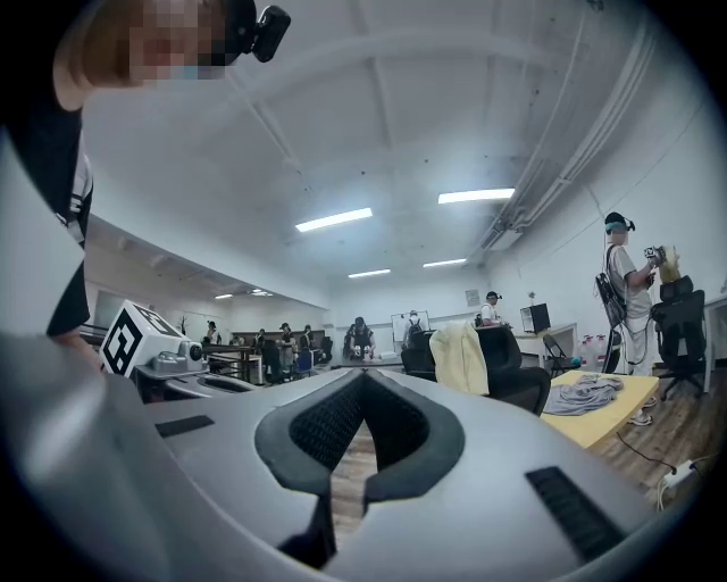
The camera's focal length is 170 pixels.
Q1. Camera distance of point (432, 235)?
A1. 4.30m

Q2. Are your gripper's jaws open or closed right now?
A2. The gripper is partly open, with a gap between its jaws and their tips close together.

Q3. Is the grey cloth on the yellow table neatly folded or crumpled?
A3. Crumpled

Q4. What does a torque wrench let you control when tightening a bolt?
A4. How much turning force is applied

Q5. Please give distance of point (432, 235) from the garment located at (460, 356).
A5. 4.45m

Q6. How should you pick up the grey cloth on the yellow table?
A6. Pinch a raised fold and lift gently

